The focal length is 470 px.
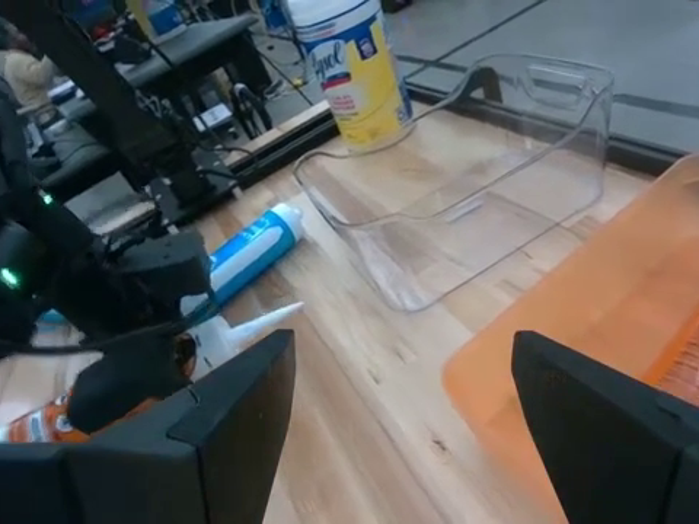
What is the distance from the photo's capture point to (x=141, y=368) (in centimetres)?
30.7

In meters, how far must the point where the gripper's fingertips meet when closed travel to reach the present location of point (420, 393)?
0.242

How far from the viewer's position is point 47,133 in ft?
3.803

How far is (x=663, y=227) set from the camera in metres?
0.364

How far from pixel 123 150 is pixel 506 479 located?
1.927 ft

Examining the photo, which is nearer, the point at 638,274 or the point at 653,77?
the point at 638,274

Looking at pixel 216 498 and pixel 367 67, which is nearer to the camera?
pixel 216 498

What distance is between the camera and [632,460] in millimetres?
65

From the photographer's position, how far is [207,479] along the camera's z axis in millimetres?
62

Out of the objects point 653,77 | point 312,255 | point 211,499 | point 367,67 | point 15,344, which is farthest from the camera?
point 653,77

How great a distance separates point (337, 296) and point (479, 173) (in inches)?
8.35

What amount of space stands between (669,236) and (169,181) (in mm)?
619

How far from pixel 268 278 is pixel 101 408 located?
0.238m

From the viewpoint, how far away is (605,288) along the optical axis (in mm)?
340

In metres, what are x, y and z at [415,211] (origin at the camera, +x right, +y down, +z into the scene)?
(0.071, -0.054, 0.508)

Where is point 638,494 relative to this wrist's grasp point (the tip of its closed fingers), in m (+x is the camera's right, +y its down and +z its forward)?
(0.027, 0.013, -0.045)

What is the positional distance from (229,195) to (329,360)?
1.299ft

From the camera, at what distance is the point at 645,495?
0.062 meters

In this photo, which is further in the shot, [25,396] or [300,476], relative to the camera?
[25,396]

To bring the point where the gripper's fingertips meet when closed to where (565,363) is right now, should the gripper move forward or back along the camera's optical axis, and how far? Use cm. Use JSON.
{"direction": "back", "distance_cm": 2.4}

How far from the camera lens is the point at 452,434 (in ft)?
0.998

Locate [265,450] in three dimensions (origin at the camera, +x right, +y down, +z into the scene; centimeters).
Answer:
(-1.5, 3.4, 8.5)

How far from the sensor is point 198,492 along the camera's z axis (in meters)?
0.059

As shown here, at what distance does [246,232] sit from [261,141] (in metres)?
0.345

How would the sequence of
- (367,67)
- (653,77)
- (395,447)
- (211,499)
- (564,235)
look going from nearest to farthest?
(211,499) < (395,447) < (564,235) < (367,67) < (653,77)

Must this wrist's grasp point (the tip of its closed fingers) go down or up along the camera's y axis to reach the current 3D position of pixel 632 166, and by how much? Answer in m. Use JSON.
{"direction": "up", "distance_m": 0.108}

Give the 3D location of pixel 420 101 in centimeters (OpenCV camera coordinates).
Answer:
(10.8, -24.5, 71.9)
